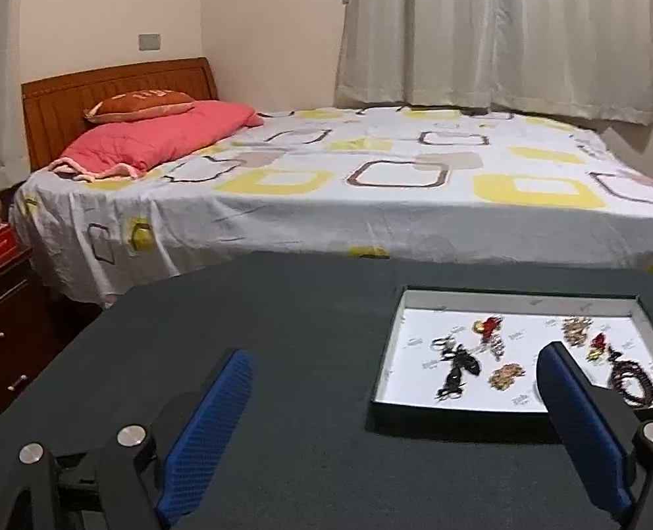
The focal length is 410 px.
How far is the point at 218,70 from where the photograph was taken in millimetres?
2152

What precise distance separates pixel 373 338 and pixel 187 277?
364 millimetres

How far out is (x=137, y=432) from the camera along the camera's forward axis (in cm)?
7.8

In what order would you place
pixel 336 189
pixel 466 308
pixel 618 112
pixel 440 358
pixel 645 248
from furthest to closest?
pixel 618 112
pixel 336 189
pixel 645 248
pixel 466 308
pixel 440 358

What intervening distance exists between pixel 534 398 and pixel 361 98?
186.4cm

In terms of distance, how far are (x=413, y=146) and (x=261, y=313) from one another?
806mm

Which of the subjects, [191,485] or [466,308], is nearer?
[191,485]

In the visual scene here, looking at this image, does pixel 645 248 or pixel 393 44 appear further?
pixel 393 44

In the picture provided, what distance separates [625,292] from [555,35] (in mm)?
1592

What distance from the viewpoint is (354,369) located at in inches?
17.45

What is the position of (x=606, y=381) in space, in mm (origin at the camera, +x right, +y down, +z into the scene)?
(297, 134, 347)

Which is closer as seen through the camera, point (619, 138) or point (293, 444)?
point (293, 444)

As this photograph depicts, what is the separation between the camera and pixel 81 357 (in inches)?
18.91

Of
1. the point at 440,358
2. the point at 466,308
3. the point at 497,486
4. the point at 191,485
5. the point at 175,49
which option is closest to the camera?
the point at 191,485

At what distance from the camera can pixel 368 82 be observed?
188.3 cm

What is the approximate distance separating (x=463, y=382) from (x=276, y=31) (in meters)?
2.157

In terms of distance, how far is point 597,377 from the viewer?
14.06 inches

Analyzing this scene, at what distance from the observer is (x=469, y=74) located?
5.553 feet

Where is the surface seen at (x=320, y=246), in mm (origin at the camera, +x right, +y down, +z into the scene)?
(-11, -35, 764)

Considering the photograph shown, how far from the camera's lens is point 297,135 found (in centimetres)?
141.7

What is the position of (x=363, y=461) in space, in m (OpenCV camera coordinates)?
(0.027, 0.175, 0.328)

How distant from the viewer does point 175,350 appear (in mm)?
494

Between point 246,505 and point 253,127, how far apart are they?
165.3 cm
